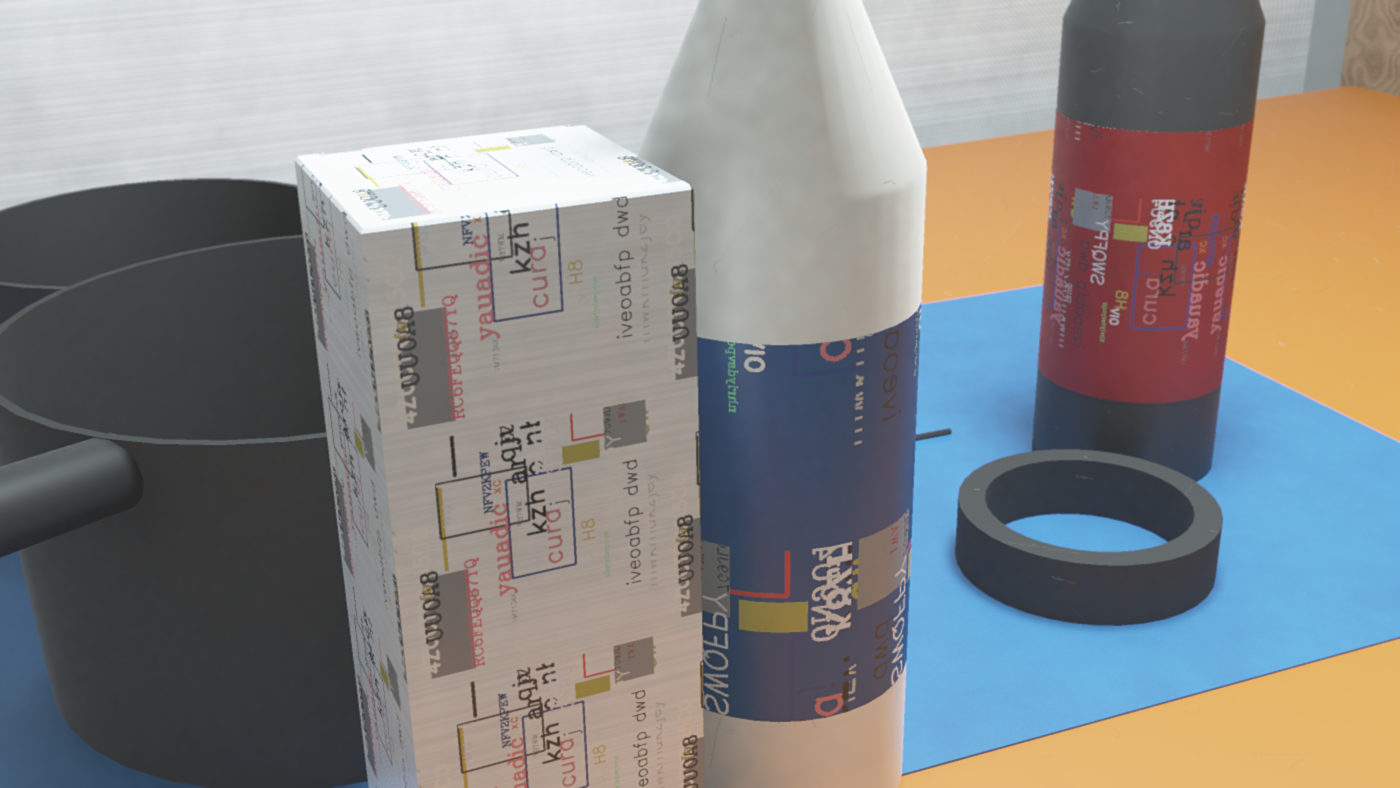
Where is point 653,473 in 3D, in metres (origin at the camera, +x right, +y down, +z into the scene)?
(-0.011, 0.018, 0.355)

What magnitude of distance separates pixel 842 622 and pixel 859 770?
51mm

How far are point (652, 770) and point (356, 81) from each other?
766mm

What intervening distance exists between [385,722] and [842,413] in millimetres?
138

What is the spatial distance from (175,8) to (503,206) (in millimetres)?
754

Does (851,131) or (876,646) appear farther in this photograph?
(876,646)

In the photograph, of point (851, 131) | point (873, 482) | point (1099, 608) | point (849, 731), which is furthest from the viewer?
point (1099, 608)

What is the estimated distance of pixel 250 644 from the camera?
44.2 centimetres

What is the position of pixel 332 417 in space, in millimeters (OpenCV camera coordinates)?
(-90, 6, 379)

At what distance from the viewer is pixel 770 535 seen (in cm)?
40.1

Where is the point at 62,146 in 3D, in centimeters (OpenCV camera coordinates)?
(-40.4, -15.7, 98.2)

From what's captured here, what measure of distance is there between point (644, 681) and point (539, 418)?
7.7 cm

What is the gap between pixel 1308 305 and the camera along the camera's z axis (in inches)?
33.43

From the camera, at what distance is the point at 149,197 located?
75.8cm

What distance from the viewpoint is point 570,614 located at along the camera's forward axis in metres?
0.359

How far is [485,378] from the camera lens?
1.080 feet

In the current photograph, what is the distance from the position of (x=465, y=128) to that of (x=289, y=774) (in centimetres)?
70.6

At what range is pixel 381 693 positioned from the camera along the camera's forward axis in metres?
0.384

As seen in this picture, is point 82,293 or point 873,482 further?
point 82,293

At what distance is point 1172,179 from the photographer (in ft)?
1.930

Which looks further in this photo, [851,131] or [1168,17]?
[1168,17]

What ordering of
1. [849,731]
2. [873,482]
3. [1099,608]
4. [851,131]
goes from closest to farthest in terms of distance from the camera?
[851,131], [873,482], [849,731], [1099,608]

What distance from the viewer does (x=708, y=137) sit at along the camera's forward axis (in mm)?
373
